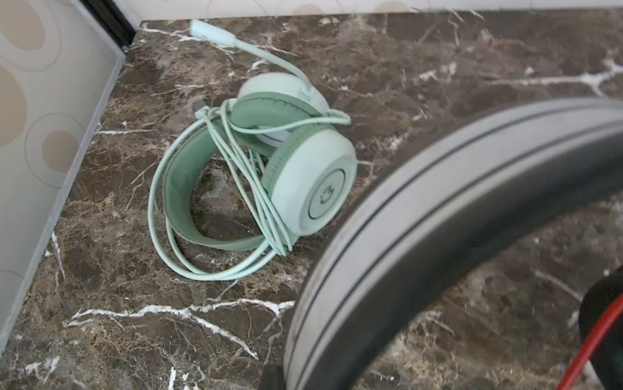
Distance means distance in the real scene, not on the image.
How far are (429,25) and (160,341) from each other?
1.535 ft

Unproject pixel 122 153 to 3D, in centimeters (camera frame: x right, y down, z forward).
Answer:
(-26.0, -5.2, 40.7)

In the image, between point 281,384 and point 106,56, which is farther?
point 106,56

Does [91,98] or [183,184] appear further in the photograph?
[91,98]

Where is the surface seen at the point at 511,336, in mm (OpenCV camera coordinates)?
(171, 114, 275)

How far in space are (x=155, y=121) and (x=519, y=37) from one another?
0.462 meters

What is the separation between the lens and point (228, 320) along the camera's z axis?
12.20 inches

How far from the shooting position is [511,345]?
27.2cm

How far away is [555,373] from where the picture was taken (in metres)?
0.262

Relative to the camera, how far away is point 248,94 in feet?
0.944

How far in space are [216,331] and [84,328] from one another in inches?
6.31

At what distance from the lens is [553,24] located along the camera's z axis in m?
0.380

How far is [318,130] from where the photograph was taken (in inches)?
10.47

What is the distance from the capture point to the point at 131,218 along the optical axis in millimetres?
369

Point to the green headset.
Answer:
[259,171]

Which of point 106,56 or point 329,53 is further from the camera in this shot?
point 106,56

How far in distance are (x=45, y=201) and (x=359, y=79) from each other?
47.4 centimetres

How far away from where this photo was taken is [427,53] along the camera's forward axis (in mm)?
392
